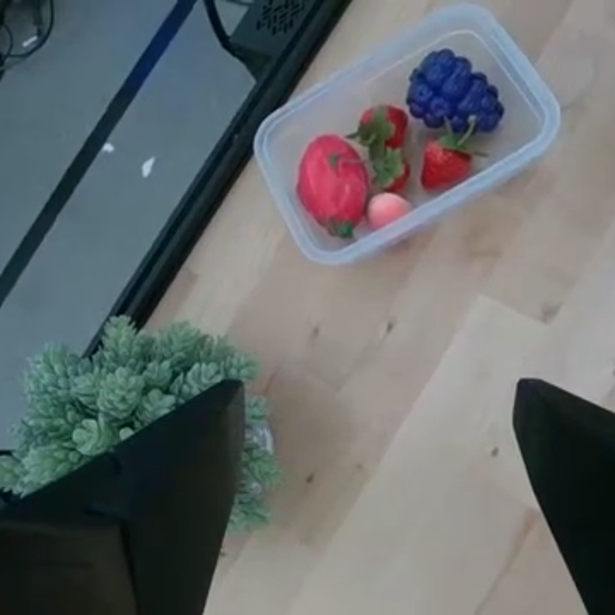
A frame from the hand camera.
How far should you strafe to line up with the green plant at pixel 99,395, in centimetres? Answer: left: 12.2 cm
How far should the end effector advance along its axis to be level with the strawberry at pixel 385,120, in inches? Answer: about 11.5 in
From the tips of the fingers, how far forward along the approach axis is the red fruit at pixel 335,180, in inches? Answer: about 10.3 in
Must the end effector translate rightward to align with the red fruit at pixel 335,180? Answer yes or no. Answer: no
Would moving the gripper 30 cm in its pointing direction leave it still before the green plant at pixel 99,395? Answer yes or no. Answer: no
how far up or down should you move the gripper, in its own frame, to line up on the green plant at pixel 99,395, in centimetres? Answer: down: 7.1 cm
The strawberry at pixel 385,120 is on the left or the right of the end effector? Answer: right
